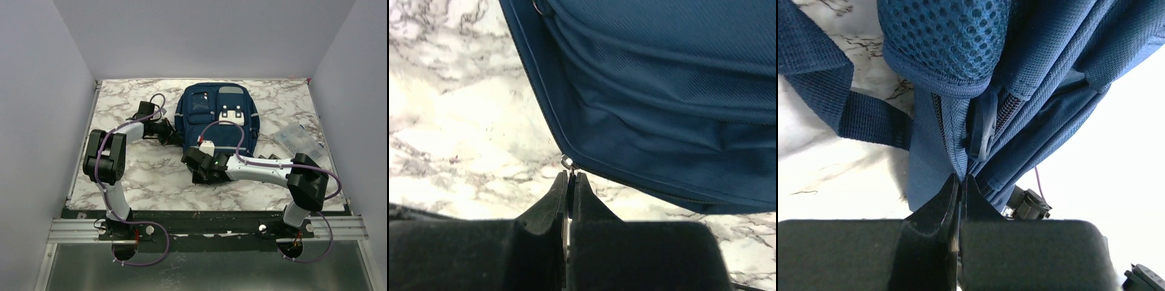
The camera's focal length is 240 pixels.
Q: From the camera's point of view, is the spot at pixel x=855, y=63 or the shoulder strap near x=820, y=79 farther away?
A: The spot at pixel x=855, y=63.
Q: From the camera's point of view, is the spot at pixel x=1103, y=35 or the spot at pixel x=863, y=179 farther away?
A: The spot at pixel x=863, y=179.
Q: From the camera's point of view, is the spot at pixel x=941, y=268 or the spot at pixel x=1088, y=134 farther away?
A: The spot at pixel x=1088, y=134.
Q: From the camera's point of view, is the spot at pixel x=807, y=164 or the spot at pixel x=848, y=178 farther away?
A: The spot at pixel x=848, y=178.
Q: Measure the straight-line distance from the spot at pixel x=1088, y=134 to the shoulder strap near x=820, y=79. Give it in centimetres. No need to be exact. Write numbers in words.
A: Seventy-nine centimetres.
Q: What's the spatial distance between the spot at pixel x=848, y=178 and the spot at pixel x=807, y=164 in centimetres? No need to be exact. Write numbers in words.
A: Three centimetres.
